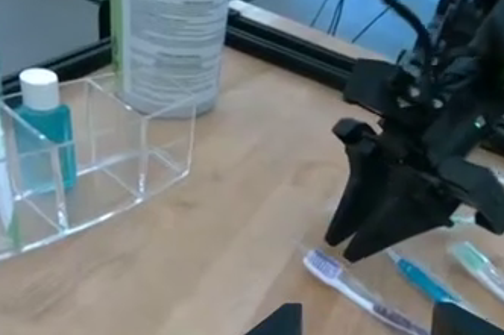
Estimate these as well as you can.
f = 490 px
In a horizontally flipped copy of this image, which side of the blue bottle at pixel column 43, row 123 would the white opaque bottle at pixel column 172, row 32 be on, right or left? left
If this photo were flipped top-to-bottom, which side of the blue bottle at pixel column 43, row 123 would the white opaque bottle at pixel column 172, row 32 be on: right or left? right
